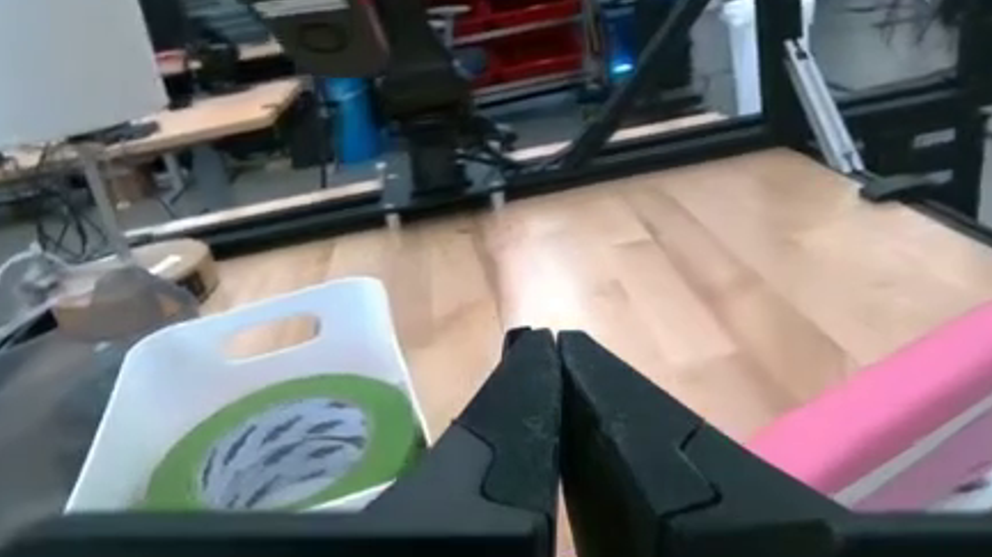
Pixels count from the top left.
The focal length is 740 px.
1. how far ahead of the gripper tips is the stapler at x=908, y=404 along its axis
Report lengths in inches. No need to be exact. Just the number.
5
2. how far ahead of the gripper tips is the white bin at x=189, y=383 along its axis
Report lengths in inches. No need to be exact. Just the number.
10
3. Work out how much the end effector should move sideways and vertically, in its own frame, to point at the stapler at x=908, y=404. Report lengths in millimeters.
right: 137 / down: 88
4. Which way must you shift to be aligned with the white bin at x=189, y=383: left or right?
left
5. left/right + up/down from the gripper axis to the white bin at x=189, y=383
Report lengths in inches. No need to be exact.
left: 7 / down: 6
